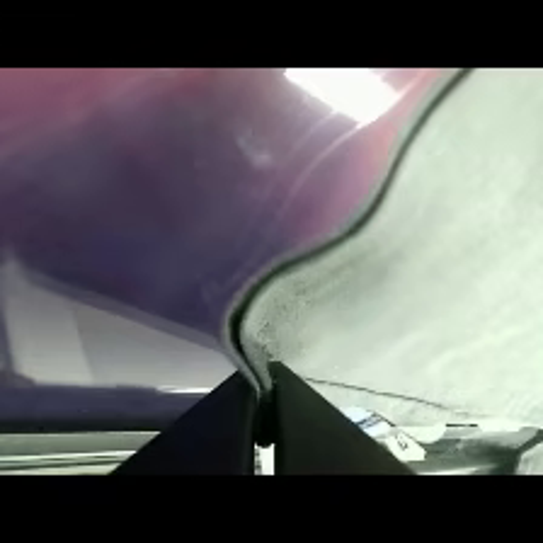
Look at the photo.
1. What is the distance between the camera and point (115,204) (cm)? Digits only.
12.0
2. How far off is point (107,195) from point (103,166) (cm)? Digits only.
0.7
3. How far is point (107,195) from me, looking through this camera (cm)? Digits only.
11.8
